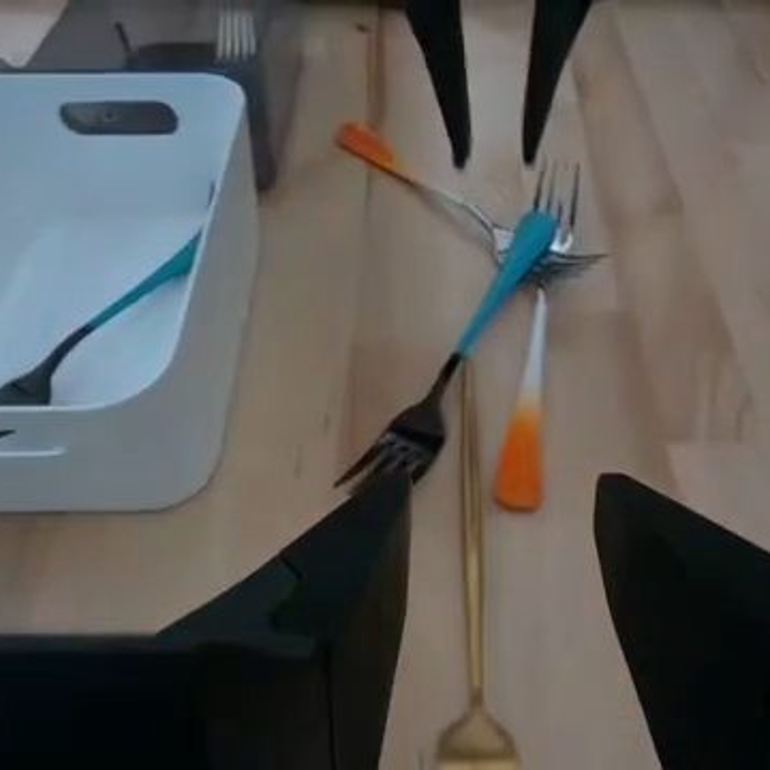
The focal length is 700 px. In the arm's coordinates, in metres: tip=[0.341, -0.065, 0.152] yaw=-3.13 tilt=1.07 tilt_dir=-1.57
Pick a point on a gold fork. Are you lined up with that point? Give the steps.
Gold fork: pixel (473, 741)
Where the gripper would land if lowered vertically: (472, 766)
Offset right in the picture ≈ 0.000 m
Offset up in the picture ≈ 0.008 m
Picture right, in the arm's axes = (cos(yaw), sin(yaw)) = (cos(-3.13), sin(-3.13)) = (-1.000, -0.012)
Picture up, in the arm's axes = (-sin(yaw), cos(yaw)) = (0.012, -1.000)
Move = offset right × picture right + offset up × picture up = 0.000 × (-1.000, -0.012) + 0.008 × (0.012, -1.000) = (0.000, -0.008) m
Goal = tip + move = (0.341, -0.065) + (0.000, -0.008) = (0.341, -0.073) m
Distance to move = √(0.000² + (-0.008)²) = 0.008 m
Lined up (within 0.02 m)? 0.008 < 0.02, so yes
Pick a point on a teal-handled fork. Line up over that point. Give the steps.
Teal-handled fork: pixel (407, 448)
Where the gripper would land if lowered vertically: (472, 766)
Offset right in the picture ≈ -0.027 m
Offset up in the picture ≈ 0.122 m
Picture right, in the arm's axes = (cos(yaw), sin(yaw)) = (cos(-3.13), sin(-3.13)) = (-1.000, -0.012)
Picture up, in the arm's axes = (-sin(yaw), cos(yaw)) = (0.012, -1.000)
Move = offset right × picture right + offset up × picture up = -0.027 × (-1.000, -0.012) + 0.122 × (0.012, -1.000) = (0.028, -0.122) m
Goal = tip + move = (0.341, -0.065) + (0.028, -0.122) = (0.369, -0.187) m
Distance to move = √(0.028² + (-0.122)²) = 0.125 m
Lined up to begin with (within 0.02 m)? 0.125 ≥ 0.02, so no
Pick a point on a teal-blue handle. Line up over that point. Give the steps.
Teal-blue handle: pixel (535, 232)
Where the gripper would land if lowered vertically: (472, 766)
Offset right in the picture ≈ 0.036 m
Offset up in the picture ≈ 0.248 m
Picture right, in the arm's axes = (cos(yaw), sin(yaw)) = (cos(-3.13), sin(-3.13)) = (-1.000, -0.012)
Picture up, in the arm's axes = (-sin(yaw), cos(yaw)) = (0.012, -1.000)
Move = offset right × picture right + offset up × picture up = 0.036 × (-1.000, -0.012) + 0.248 × (0.012, -1.000) = (-0.033, -0.248) m
Goal = tip + move = (0.341, -0.065) + (-0.033, -0.248) = (0.308, -0.313) m
Distance to move = √((-0.033)² + (-0.248)²) = 0.250 m
Lined up to begin with (within 0.02 m)? 0.250 ≥ 0.02, so no
